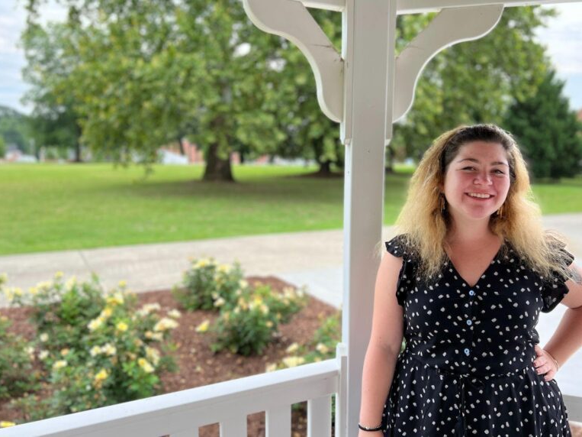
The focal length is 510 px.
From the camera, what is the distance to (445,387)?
1.12 m

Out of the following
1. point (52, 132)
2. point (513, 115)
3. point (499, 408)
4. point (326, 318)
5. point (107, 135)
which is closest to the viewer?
point (499, 408)

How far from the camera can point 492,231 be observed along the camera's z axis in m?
1.21

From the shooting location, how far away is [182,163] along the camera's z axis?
27.9 metres

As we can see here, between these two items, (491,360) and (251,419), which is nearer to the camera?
(491,360)

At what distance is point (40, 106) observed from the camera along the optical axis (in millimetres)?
25314

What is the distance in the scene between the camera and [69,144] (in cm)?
2705

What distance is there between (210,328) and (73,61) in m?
13.4

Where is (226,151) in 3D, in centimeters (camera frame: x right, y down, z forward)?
(-156, -161, 1236)

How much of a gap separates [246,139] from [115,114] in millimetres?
2756

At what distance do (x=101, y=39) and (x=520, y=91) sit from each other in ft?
31.9

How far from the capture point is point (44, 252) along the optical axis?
8.11 m

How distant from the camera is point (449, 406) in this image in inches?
43.8

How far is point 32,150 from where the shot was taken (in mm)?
27451

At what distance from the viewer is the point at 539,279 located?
1.14m

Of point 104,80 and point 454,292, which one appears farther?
point 104,80

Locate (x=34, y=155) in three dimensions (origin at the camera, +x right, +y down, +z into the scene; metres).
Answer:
(-13.90, -3.41, 27.95)

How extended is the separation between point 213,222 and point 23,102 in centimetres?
1810

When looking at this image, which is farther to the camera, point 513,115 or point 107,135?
point 513,115

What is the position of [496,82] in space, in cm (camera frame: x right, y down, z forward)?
(469, -309, 1157)

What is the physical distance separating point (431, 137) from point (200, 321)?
9.60m

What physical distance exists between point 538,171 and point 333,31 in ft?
44.4

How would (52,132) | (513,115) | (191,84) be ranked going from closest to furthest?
1. (191,84)
2. (513,115)
3. (52,132)
